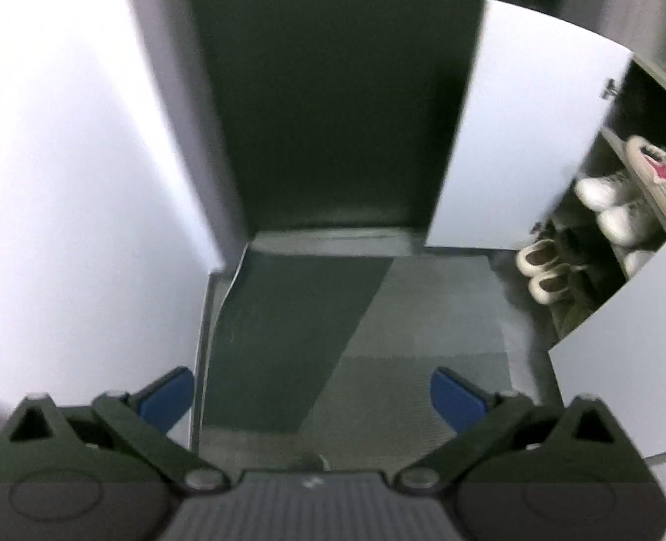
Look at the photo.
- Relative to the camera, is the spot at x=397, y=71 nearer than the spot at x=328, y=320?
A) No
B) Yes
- B) Yes
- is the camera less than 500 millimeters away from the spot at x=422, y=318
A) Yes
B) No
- B) No
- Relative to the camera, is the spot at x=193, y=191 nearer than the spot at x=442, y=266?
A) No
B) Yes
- B) Yes
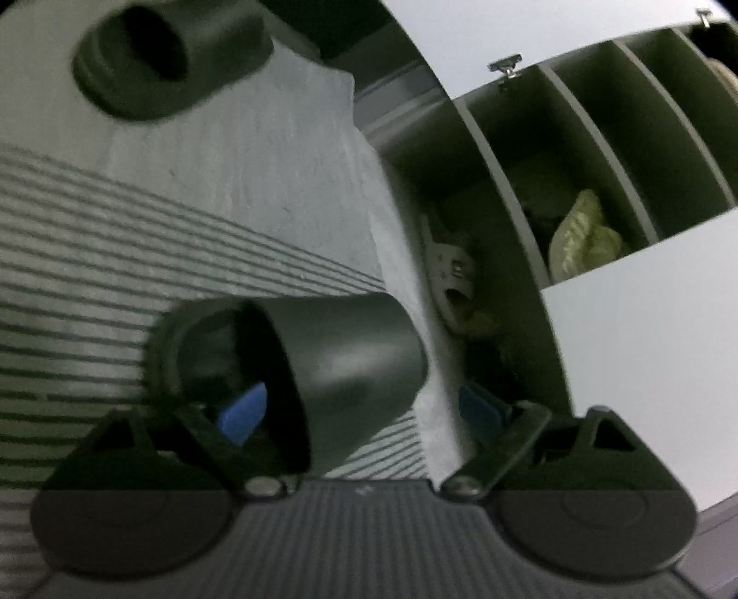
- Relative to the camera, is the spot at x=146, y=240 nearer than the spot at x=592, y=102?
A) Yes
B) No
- A) Yes
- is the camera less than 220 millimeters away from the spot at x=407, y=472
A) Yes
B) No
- B) No
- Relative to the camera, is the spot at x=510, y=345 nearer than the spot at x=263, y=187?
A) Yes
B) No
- B) No
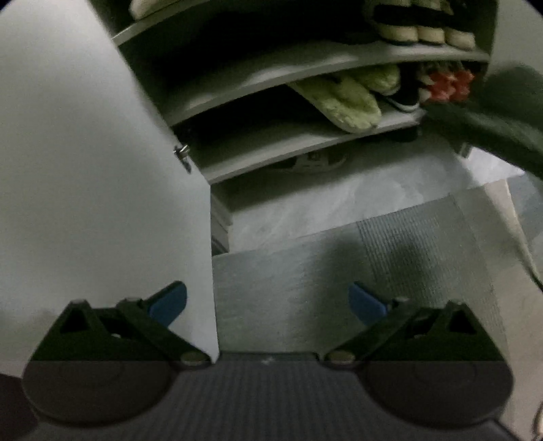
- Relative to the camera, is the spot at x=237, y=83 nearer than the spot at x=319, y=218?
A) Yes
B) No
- A) Yes
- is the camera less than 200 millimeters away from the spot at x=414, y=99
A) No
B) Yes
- A) No
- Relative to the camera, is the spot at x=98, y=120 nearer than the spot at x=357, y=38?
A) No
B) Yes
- B) Yes
